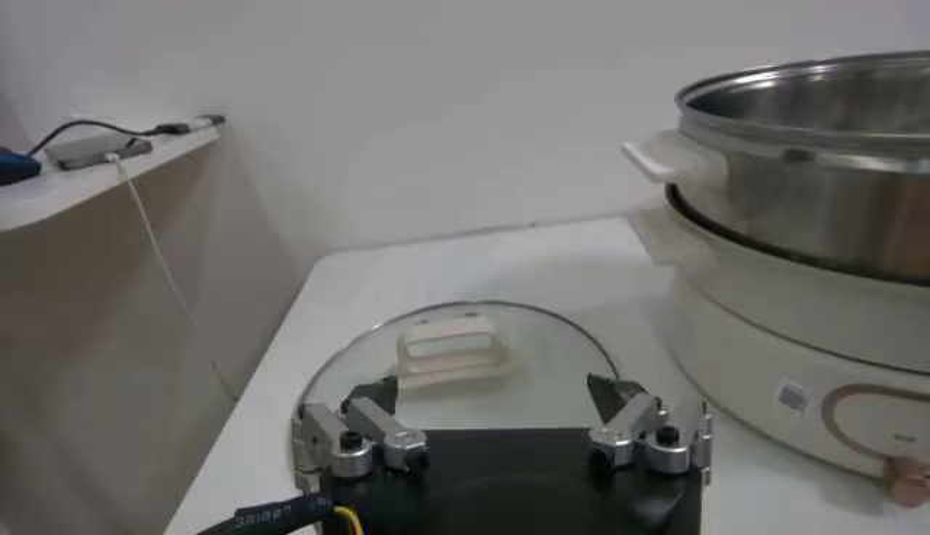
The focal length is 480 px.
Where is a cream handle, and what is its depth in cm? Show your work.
Position in the image: (451, 356)
Endpoints: (397, 358), (503, 342)
Size in pixels = sqrt((503 - 397)^2 + (358 - 342)^2) = 107 px
Real size ≈ 9.2 cm
Depth = focal length * real size / size in pixels = 480 * 9.2 / 107 = 41.3 cm
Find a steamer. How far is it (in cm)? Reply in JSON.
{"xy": [814, 175], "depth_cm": 24.4}
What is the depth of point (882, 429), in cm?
27.2
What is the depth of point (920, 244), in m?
0.225
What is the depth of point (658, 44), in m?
0.615
